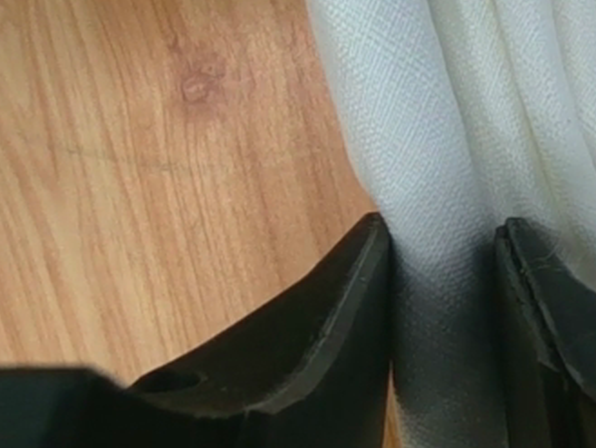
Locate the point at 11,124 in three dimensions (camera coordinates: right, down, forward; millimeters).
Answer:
(-57, -21, 170)

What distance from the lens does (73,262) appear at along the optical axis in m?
0.170

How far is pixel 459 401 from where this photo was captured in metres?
0.135

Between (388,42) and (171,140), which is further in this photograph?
(171,140)

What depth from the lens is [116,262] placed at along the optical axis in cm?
16.9

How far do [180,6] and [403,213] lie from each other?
66 millimetres

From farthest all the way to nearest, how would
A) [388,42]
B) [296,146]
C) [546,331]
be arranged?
[296,146], [388,42], [546,331]

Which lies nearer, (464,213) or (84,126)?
(464,213)

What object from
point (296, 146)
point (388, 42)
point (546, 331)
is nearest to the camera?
point (546, 331)

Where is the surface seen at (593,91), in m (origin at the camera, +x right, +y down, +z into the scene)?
(0.055, -0.025, 0.139)

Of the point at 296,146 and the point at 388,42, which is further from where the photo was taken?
the point at 296,146

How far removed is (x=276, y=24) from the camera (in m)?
0.158

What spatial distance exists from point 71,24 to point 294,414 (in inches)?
4.88

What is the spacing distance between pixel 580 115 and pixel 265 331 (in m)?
0.078

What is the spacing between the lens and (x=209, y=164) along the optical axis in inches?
6.42

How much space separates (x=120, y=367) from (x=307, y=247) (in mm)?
45

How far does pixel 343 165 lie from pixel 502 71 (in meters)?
0.038

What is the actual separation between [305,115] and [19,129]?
0.058 metres

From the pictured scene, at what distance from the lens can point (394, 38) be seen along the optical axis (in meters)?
0.129

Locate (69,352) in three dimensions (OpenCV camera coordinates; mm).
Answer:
(-45, 25, 172)

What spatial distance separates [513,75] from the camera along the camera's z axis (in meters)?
0.136

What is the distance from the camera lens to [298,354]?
85mm

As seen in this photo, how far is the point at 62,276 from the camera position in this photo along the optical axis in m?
0.171
